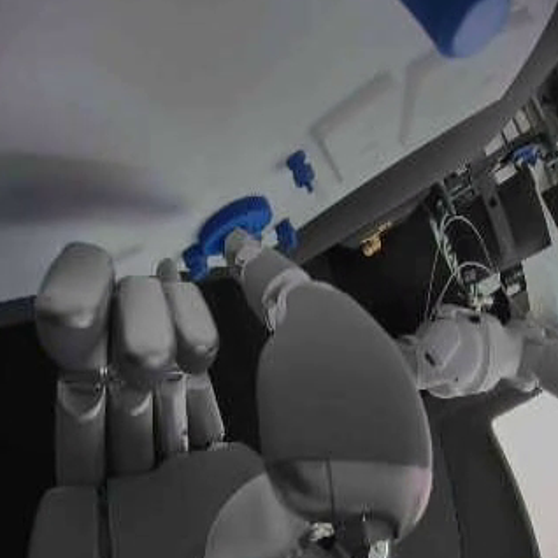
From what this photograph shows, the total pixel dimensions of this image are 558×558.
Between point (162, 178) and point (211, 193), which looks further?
point (211, 193)

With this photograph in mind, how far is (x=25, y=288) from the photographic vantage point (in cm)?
8.5

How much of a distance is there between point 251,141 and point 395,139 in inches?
5.73

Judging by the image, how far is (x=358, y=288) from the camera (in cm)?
272.6

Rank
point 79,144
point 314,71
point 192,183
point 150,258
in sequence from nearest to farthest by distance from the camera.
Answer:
point 79,144 < point 314,71 < point 192,183 < point 150,258

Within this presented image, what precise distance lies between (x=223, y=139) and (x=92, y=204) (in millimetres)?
63

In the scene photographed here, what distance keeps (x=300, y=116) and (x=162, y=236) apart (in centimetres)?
10.4

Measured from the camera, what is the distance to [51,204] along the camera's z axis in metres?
0.062

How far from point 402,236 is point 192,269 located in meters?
2.758

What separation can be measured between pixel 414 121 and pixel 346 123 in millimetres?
95

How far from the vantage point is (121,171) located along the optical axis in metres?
0.077

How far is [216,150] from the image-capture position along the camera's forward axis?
10.1 cm

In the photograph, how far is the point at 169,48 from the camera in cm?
4.6

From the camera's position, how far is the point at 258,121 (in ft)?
0.324

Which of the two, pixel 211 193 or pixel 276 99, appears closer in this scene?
pixel 276 99

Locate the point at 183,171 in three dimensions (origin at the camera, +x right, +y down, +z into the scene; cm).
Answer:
(-4.3, -4.2, 10.1)

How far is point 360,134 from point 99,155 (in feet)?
0.482

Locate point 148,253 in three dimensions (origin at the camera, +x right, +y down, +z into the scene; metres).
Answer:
(-0.093, -0.016, 0.152)

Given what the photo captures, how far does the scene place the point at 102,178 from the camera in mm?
73

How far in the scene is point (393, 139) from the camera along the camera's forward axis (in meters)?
0.185

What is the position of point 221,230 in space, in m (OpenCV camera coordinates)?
(-0.038, -0.027, 0.157)

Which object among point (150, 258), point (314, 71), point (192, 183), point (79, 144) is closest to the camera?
point (79, 144)

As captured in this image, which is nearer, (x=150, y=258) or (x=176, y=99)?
(x=176, y=99)
